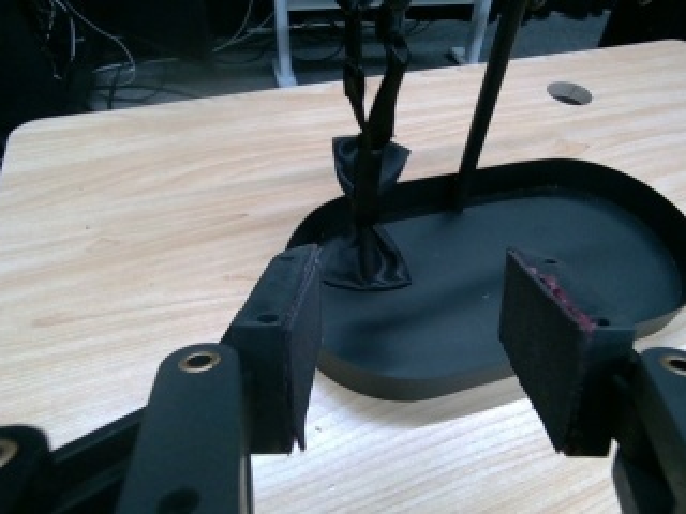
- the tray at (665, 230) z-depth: 0.343 m.
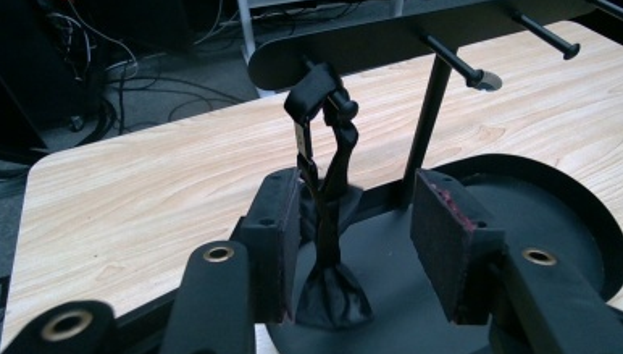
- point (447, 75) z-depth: 0.214 m.
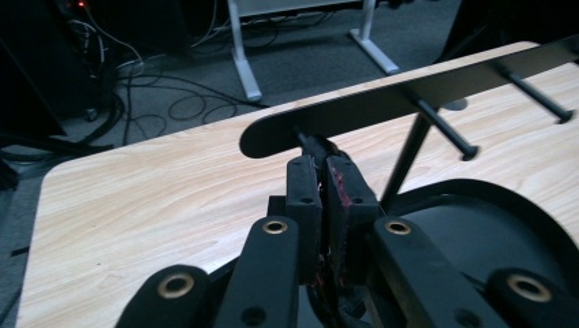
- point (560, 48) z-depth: 0.173 m.
